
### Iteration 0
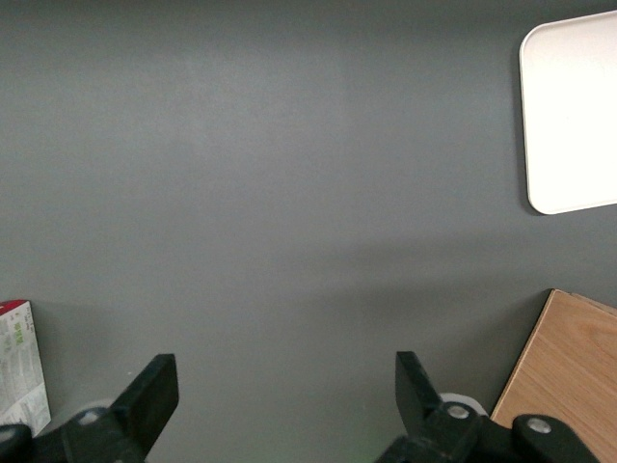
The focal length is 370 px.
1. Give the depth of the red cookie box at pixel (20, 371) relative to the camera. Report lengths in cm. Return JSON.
{"answer_cm": 57.2}
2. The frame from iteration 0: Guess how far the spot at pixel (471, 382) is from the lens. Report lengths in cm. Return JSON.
{"answer_cm": 62.1}

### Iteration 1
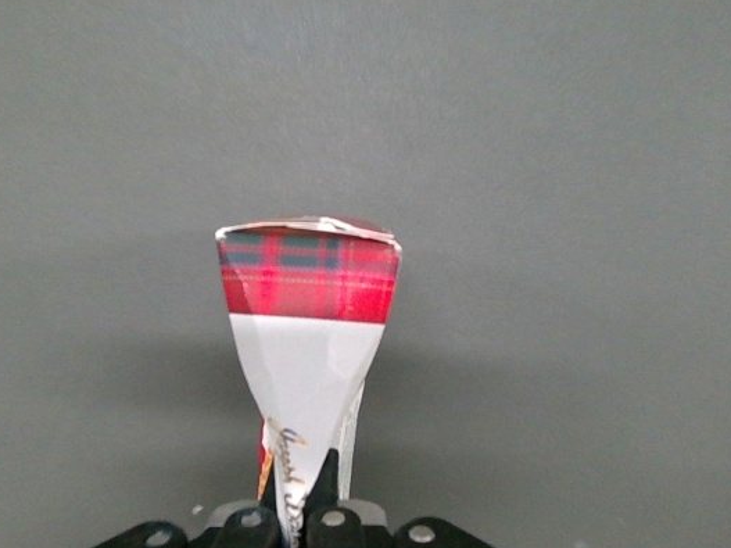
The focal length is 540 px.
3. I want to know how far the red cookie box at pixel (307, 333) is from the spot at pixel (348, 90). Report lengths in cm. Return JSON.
{"answer_cm": 15.5}

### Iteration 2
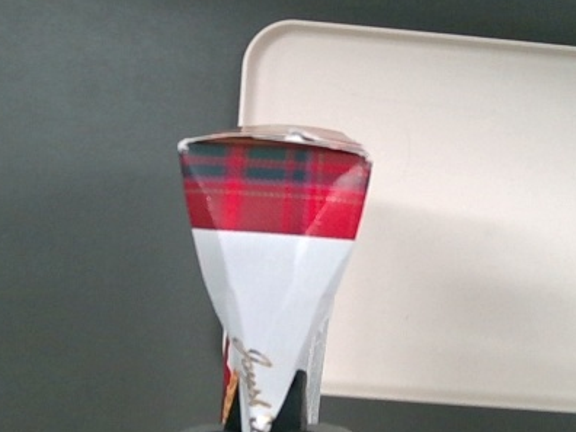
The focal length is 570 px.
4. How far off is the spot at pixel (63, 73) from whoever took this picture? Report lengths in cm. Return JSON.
{"answer_cm": 40.7}

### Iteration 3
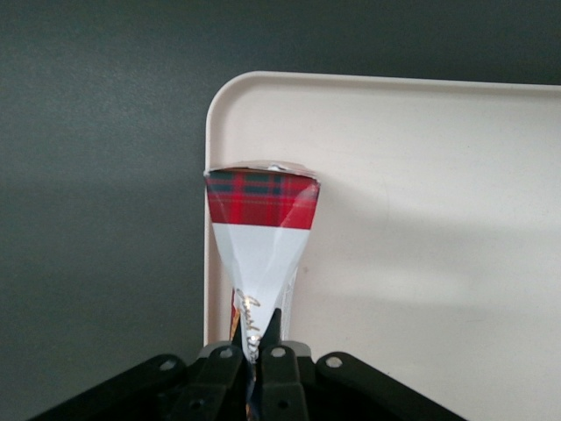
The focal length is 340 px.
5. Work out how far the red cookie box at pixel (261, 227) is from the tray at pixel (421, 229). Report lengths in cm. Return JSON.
{"answer_cm": 14.4}
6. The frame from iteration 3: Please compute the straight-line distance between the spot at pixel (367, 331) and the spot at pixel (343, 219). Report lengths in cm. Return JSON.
{"answer_cm": 8.4}
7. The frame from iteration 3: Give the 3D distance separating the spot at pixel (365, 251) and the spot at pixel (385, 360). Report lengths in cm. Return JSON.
{"answer_cm": 8.4}
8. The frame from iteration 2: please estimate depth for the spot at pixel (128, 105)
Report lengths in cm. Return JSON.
{"answer_cm": 40.9}
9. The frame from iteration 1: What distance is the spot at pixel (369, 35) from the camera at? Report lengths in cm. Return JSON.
{"answer_cm": 24.9}
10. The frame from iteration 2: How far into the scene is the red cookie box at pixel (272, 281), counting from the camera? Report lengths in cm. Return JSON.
{"answer_cm": 13.3}
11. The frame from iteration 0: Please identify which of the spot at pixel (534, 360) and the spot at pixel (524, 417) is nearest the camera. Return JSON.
{"answer": "spot at pixel (524, 417)"}
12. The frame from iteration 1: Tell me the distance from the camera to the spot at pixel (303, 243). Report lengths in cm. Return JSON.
{"answer_cm": 13.3}
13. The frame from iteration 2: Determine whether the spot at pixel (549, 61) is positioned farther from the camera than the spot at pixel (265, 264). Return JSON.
{"answer": true}
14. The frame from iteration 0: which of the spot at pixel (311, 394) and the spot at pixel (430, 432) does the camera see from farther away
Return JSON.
{"answer": "spot at pixel (311, 394)"}
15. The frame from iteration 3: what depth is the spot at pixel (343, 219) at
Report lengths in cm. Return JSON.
{"answer_cm": 23.4}
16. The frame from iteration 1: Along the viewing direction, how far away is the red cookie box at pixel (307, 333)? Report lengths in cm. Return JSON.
{"answer_cm": 13.1}
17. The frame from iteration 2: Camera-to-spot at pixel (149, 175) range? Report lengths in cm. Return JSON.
{"answer_cm": 41.4}
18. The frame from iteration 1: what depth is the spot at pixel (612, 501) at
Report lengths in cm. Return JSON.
{"answer_cm": 28.6}
